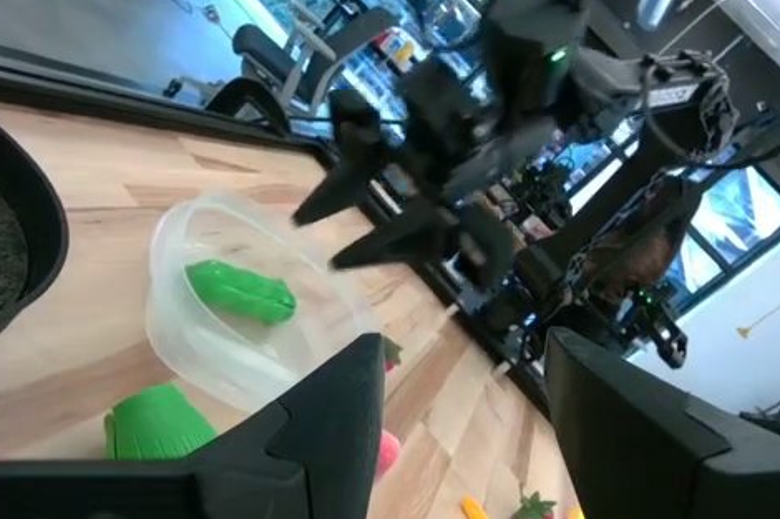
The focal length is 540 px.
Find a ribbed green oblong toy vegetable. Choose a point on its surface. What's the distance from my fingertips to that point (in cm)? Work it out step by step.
Where the fingertips would meet: pixel (461, 355), depth ≈ 11.0 cm
Ribbed green oblong toy vegetable: pixel (253, 295), depth ≈ 36.5 cm
Forward = object depth − fingertip depth = 36.5 − 11.0 = 25.5 cm
Right of the fingertips ≈ -11.8 cm
Down from the fingertips ≈ 0.5 cm
Straight-line distance = √(forward² + right² + down²) = √(25.5² + (-11.8)² + 0.5²) = 28.1 cm
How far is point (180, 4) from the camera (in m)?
4.071
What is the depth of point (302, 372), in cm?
39.1
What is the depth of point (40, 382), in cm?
24.3
